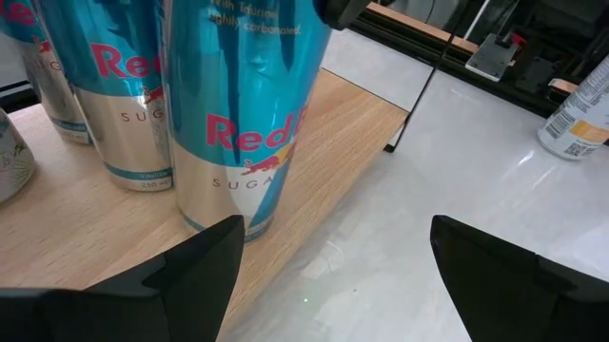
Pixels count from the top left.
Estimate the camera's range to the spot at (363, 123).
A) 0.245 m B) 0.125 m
A

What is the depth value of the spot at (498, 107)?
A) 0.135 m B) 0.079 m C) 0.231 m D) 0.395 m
D

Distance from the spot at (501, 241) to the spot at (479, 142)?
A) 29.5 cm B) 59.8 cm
A

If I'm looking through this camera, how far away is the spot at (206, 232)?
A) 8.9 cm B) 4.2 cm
A

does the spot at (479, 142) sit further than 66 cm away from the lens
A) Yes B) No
B

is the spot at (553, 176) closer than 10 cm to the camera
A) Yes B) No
B

